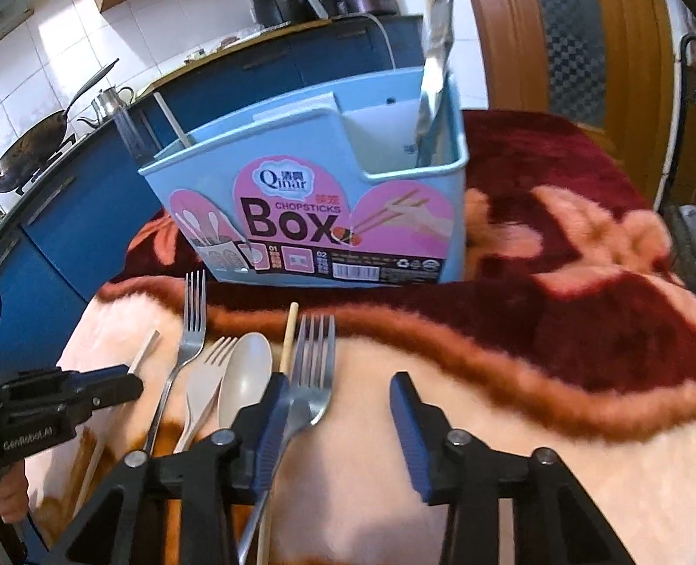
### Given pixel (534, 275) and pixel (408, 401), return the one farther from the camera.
It would be pixel (534, 275).

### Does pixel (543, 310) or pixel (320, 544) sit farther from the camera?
Pixel (543, 310), it's more distant.

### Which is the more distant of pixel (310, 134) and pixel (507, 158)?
Pixel (507, 158) is the farther one.

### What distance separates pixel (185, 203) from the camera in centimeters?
Depth: 16.2 cm.

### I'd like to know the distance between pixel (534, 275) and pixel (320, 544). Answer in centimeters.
approx 16.8 cm

